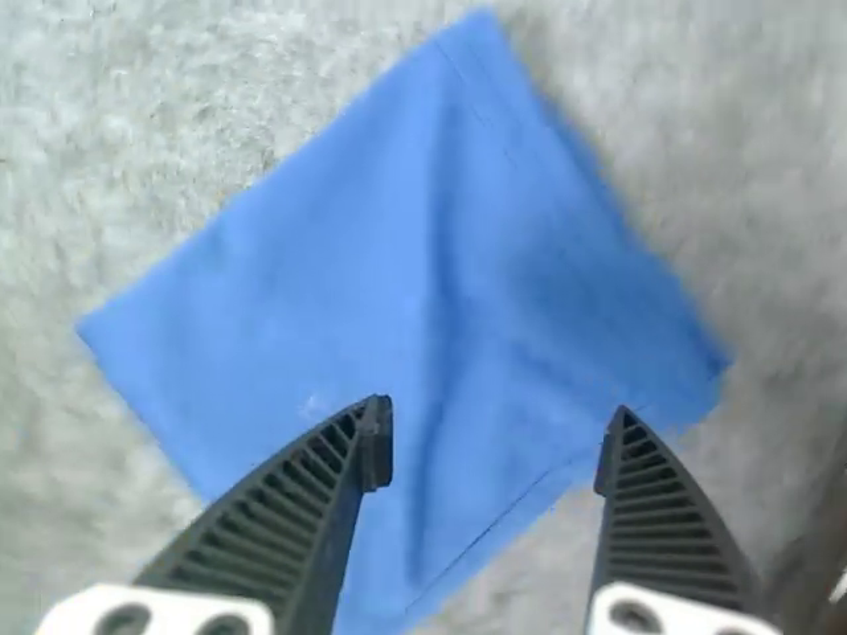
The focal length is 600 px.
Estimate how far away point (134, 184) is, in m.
0.216
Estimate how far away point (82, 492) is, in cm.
21.8
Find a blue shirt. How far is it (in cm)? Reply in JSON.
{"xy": [424, 291], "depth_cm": 21.2}
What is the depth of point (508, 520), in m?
0.211
